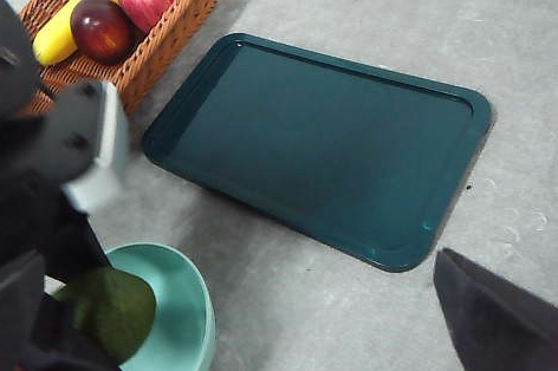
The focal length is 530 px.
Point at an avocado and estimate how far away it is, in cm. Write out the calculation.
Position in the image: (114, 311)
Endpoints: (79, 276), (147, 336)
Apparent size = √((147 - 79)² + (336 - 276)²) = 91 px
Real size ≈ 4.9 cm
Depth = focal length × real size / apparent size = 530 × 4.9 / 91 = 28.5 cm
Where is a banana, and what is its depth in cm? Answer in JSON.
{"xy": [70, 23], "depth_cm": 53.4}
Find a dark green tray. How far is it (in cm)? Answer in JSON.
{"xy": [324, 142], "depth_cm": 43.7}
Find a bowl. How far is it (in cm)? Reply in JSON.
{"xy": [188, 331], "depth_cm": 36.3}
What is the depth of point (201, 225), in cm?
43.0
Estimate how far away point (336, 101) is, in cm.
45.8
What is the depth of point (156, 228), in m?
0.440
